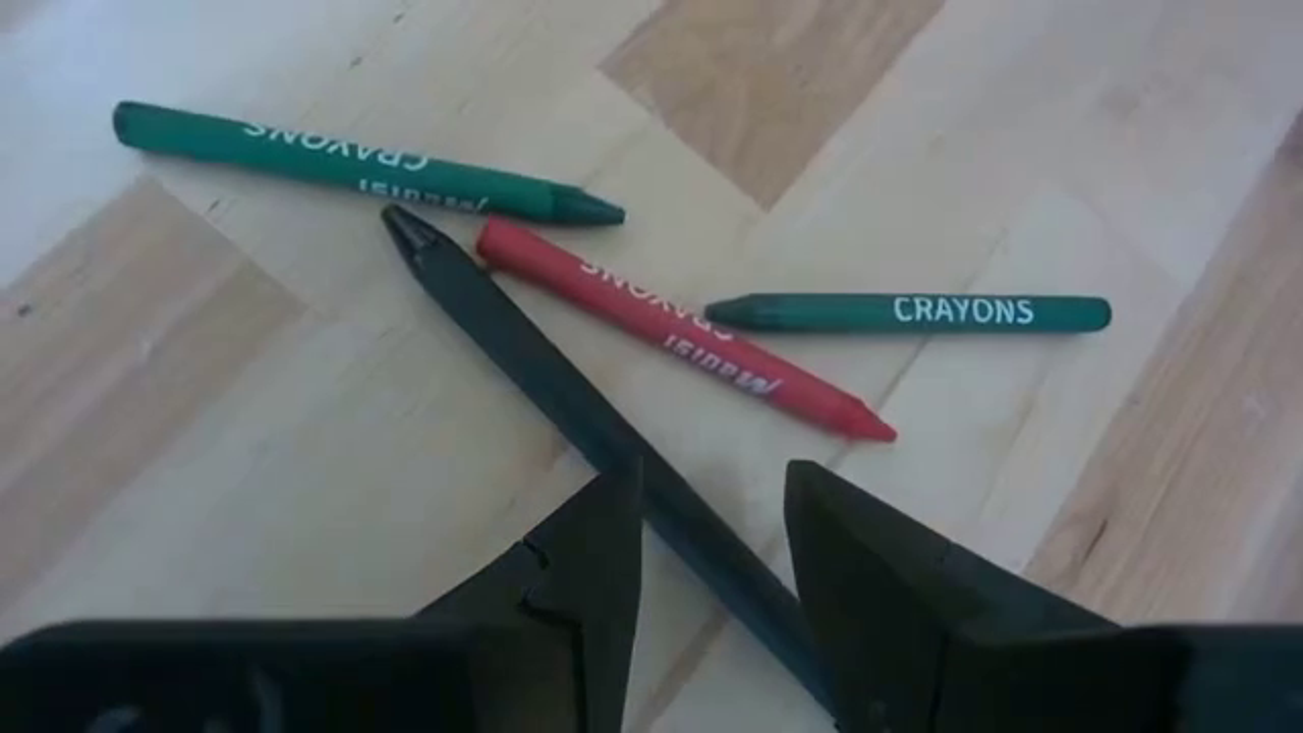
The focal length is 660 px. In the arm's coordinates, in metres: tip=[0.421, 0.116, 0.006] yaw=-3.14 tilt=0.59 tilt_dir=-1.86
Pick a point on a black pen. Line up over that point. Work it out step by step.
Black pen: pixel (593, 432)
Where the gripper would land: (698, 485)
Gap right in the image ≈ -0.020 m
Gap up in the image ≈ 0.009 m
Image right, in the arm's axes = (cos(yaw), sin(yaw)) = (cos(-3.14), sin(-3.14)) = (-1.000, -0.002)
Image up, in the arm's axes = (-sin(yaw), cos(yaw)) = (0.002, -1.000)
Move = gap right * image right + gap up * image up = -0.020 * (-1.000, -0.002) + 0.009 * (0.002, -1.000) = (0.020, -0.009) m
Target = tip + move = (0.421, 0.116) + (0.020, -0.009) = (0.441, 0.107) m
Length of the move = sqrt(0.020^2 + (-0.009)^2) = 0.022 m
Already lined up (within 0.02 m)? 0.022 >= 0.02, so no
